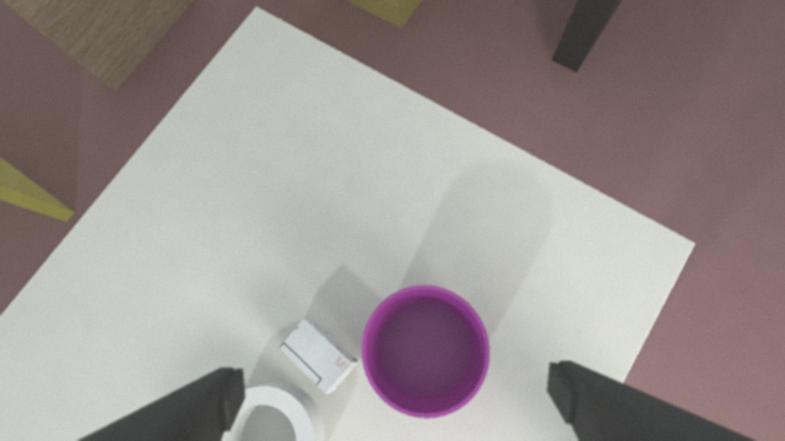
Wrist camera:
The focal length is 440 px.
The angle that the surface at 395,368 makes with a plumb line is 90°.
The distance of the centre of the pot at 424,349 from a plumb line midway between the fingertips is 0.7 centimetres.
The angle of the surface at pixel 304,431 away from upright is 89°.
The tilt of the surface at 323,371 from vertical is 90°.
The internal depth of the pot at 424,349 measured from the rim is 9.8 centimetres.
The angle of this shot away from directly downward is 16°.
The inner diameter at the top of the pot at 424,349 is 11.1 centimetres.
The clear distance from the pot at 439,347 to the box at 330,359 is 1.9 centimetres.
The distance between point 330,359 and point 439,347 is 12.4 centimetres.
